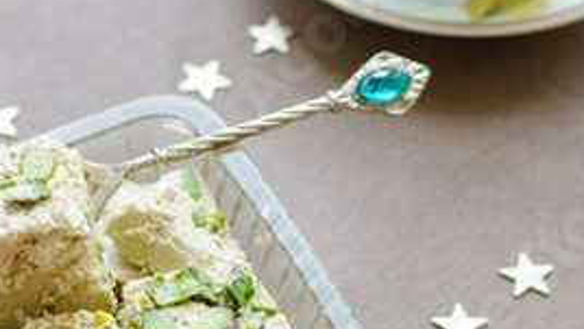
In this picture, how far from the camera is the ornate spoon handle at (356, 94)? Tell me briefly.
Answer:
21.8 inches.
